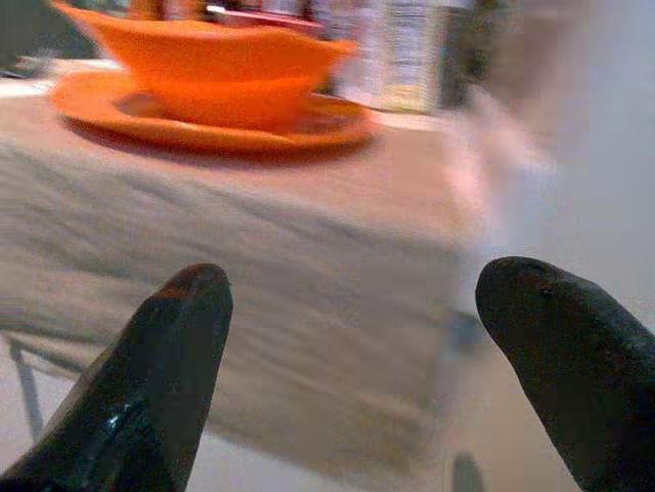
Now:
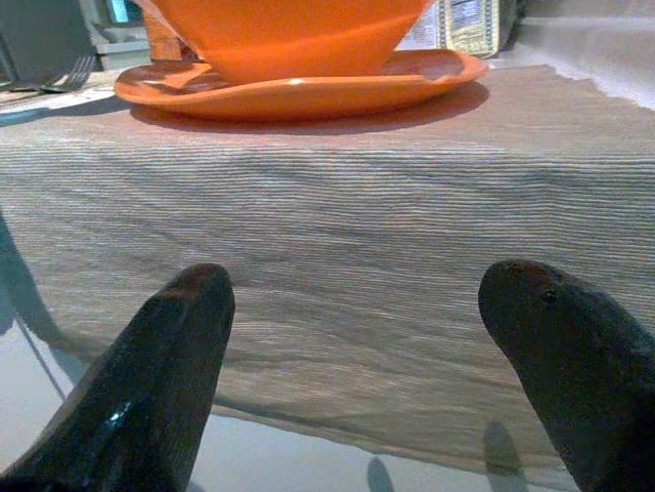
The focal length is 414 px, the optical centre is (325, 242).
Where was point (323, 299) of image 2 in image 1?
hidden
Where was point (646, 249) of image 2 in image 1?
[408, 297]
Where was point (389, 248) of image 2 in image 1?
[232, 266]
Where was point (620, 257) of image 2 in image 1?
[392, 300]
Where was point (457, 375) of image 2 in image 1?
[287, 379]
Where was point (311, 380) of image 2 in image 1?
hidden
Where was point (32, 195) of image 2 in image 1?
out of view
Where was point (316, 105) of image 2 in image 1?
[195, 143]
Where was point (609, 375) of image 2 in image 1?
on the gripper
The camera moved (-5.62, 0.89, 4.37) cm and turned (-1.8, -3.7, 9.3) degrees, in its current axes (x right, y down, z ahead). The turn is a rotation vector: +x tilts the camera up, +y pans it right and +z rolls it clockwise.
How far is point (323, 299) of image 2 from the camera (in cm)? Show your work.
In image 1: hidden, so can't triangulate
Depth by eye ≈ 18.9 cm
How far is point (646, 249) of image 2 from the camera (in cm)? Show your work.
In image 1: (408, 297)
Lens distortion: small
Corrected for the turn = (408, 297) rotated by (1.8, 3.7, -9.3) degrees = (443, 268)
Parallax in x = 443 - 646 = -203 px
Pixels from centre = 443 - 325 = 118 px
Depth = (focal length * move right - pixels from centre * move ahead) / parallax = (414 * (-5.62) - 118 * 4.37) / (-203) = (-2326.68 - 515.66) / (-203) = -2842.34 / (-203) = 14.0 cm
